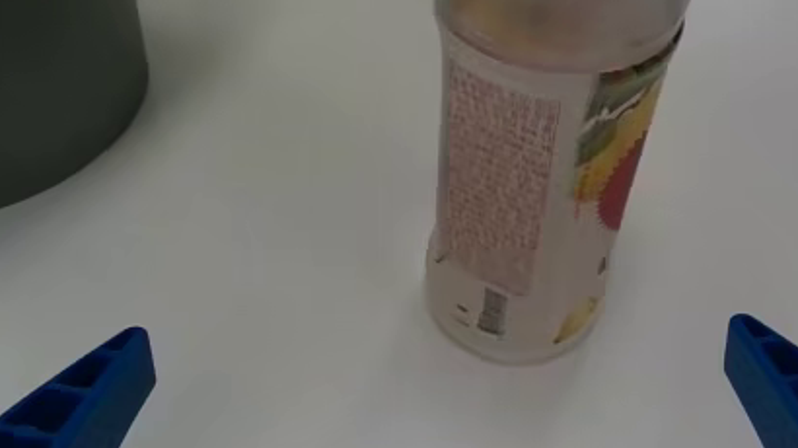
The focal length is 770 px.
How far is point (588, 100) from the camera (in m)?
0.193
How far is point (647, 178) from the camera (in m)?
0.354
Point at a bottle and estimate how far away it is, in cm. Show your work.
Location: (561, 10)
Edges: (441, 31), (679, 39)
Span in pixels = sqrt((679 - 441)^2 + (39 - 31)^2) = 238 px
Physical span: about 6.1 cm
Depth = focal length * physical span / span in pixels = 770 * 6.1 / 238 = 19.7 cm
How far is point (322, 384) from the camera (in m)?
0.279
